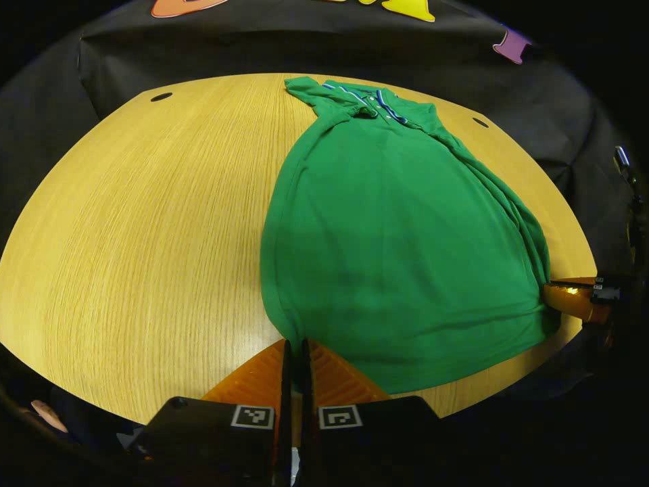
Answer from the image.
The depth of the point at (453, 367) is 5.3 in.
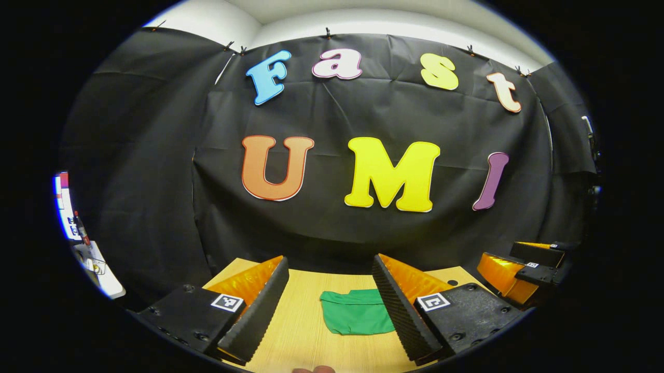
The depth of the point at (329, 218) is 24.1 in.
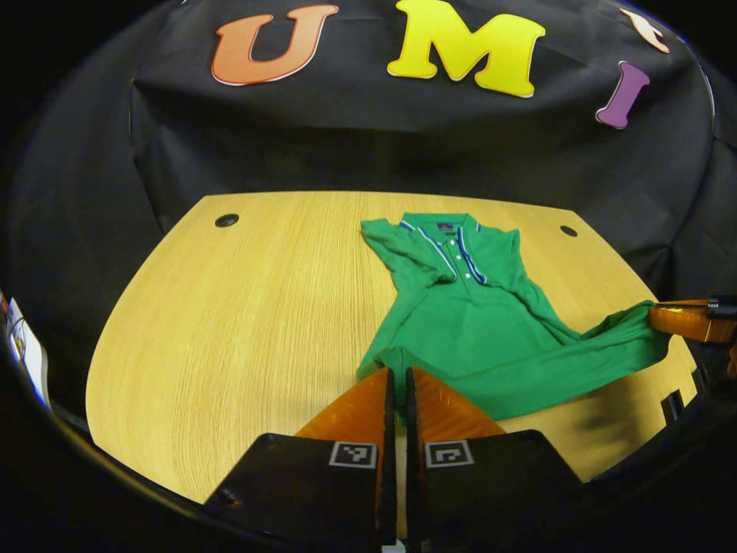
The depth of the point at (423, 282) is 10.7 in.
